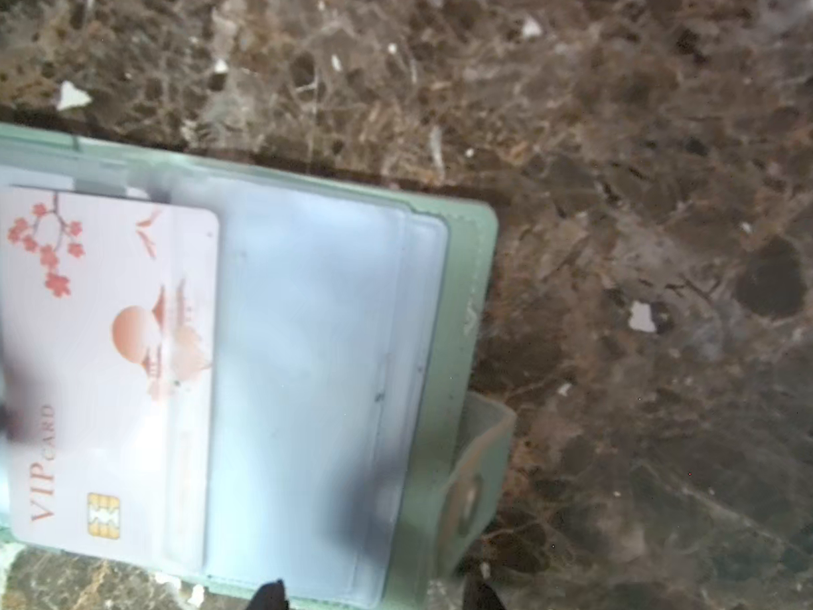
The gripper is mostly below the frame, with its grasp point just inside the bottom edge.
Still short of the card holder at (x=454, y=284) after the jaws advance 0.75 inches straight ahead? Yes
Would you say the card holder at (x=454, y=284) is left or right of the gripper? Right
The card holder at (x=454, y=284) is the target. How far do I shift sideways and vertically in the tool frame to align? 0.8 inches to the right / 2.1 inches up
